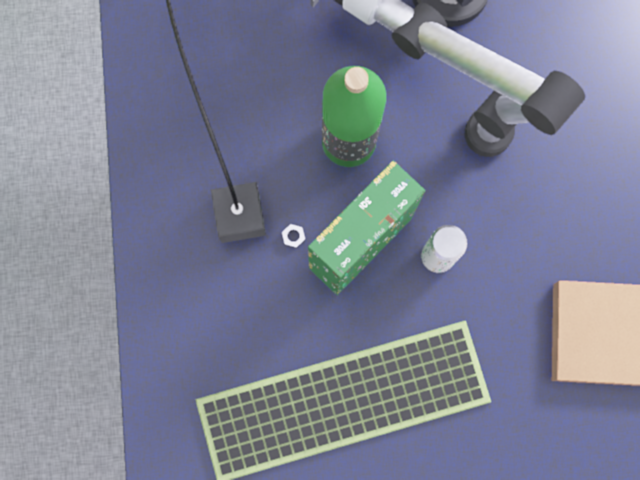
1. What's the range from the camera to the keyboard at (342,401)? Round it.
1.6 m
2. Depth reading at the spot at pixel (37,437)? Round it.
2.5 m
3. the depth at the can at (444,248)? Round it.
1.5 m
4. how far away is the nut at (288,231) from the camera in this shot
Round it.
1.6 m
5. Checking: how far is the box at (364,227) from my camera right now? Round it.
1.4 m
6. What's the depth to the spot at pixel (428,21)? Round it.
1.5 m
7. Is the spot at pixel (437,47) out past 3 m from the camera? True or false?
False
